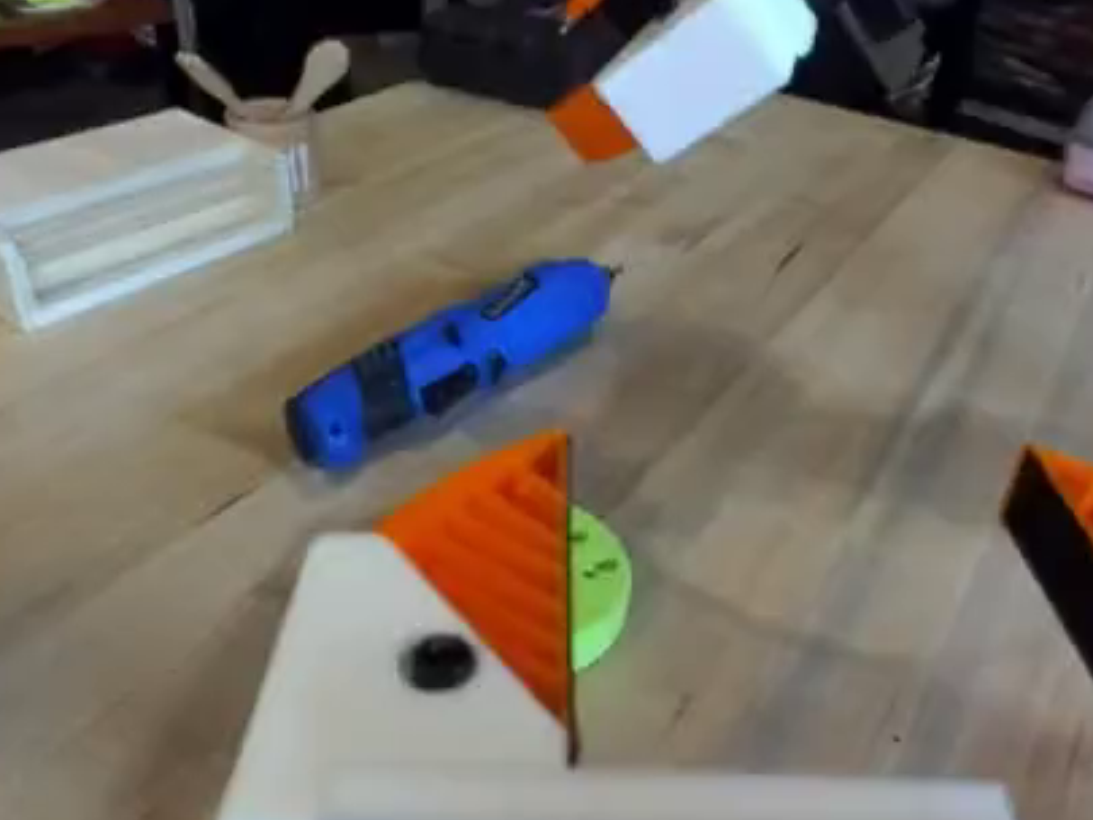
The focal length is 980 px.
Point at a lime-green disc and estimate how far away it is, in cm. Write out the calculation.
Location: (600, 562)
Opposite edges: (600, 521), (600, 656)
Span in the image = 656 - 521 = 135 px
Physical span ≈ 5.6 cm
Depth = focal length · physical span / span in the image = 980 · 5.6 / 135 = 40.7 cm
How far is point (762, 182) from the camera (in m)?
0.787
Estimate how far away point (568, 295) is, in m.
0.531
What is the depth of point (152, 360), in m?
0.524
